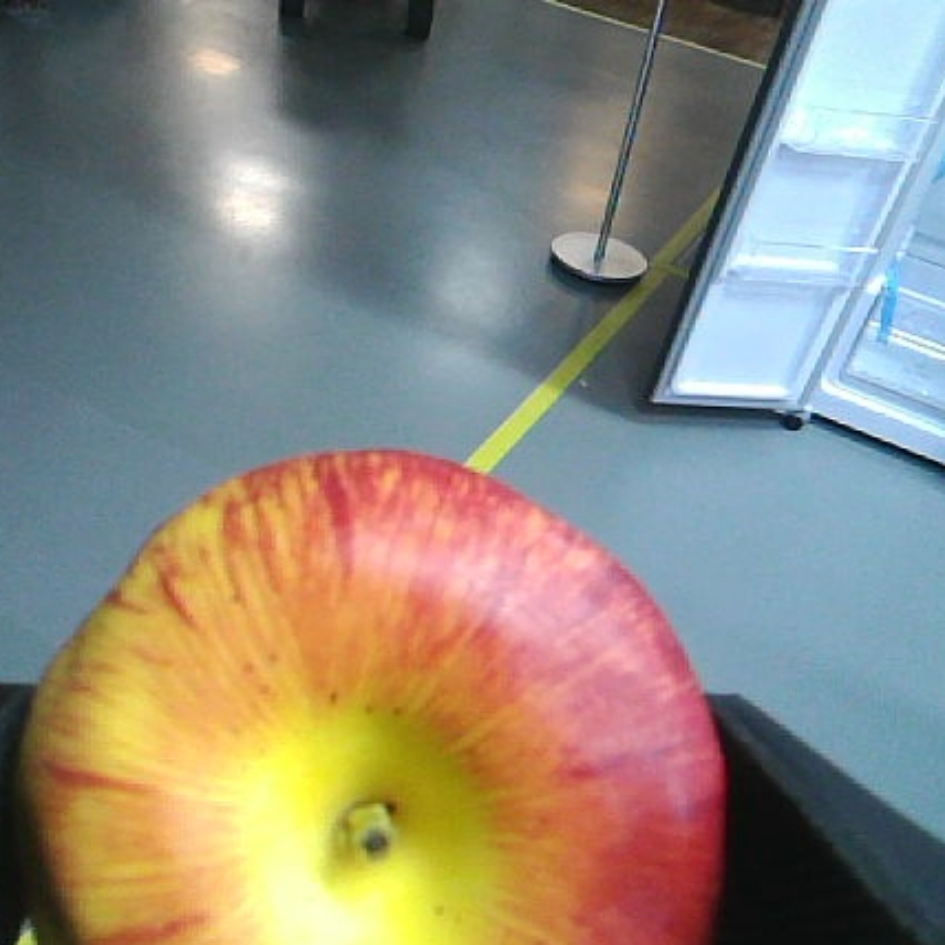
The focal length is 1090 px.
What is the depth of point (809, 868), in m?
0.092
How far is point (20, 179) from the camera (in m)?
2.953
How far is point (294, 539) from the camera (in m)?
0.105
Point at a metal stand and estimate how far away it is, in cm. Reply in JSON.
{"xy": [606, 259], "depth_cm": 304.2}
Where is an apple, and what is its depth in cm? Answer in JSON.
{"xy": [369, 771], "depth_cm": 10.2}
